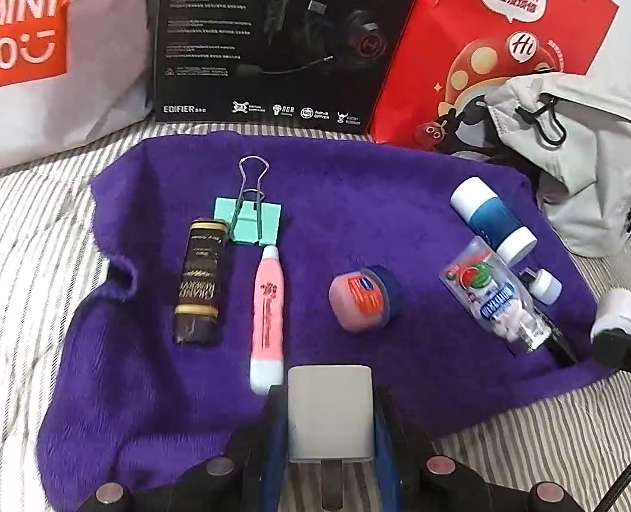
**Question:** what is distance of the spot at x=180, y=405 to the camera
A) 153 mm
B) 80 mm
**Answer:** A

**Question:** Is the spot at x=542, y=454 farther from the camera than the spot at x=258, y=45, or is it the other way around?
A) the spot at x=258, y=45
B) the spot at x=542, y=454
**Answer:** A

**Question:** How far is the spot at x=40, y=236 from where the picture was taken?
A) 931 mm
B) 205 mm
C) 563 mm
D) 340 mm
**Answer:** B

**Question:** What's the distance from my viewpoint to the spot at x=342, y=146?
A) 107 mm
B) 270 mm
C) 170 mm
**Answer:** B

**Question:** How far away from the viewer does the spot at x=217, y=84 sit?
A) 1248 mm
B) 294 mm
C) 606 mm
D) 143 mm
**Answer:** B

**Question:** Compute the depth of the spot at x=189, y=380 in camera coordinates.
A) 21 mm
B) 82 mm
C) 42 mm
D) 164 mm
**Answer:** D

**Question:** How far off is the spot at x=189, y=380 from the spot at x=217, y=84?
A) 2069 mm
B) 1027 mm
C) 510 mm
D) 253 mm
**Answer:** D

